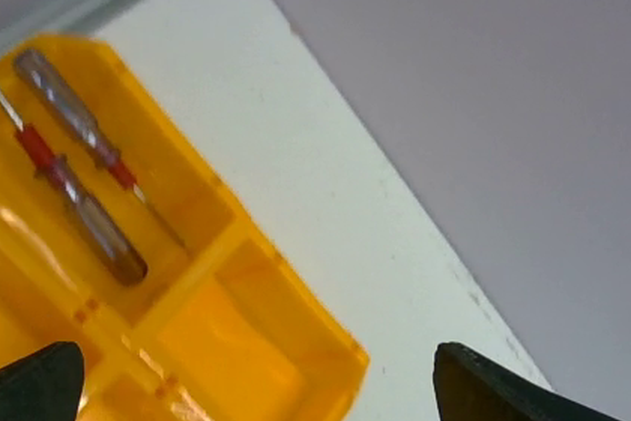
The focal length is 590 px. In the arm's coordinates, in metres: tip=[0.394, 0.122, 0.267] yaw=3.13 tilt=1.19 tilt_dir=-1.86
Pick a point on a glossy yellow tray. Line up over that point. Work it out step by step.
Glossy yellow tray: at (347, 360)
Going straight down, the gripper lands at: (31, 392)
Gap right in the image ~ 0.201 m
Gap up in the image ~ 0.025 m
Image right, in the arm's axes = (cos(yaw), sin(yaw)) = (cos(3.13), sin(3.13)) = (-1.000, 0.012)
Image up, in the arm's axes = (-sin(yaw), cos(yaw)) = (-0.012, -1.000)
Move = gap right * image right + gap up * image up = 0.201 * (-1.000, 0.012) + 0.025 * (-0.012, -1.000) = (-0.201, -0.023) m
New position = tip + move = (0.394, 0.122) + (-0.201, -0.023) = (0.193, 0.099) m
Distance to move = sqrt((-0.201)**2 + (-0.023)**2) = 0.202 m
Lined up already (within 0.02 m)? 0.202 >= 0.02, so no
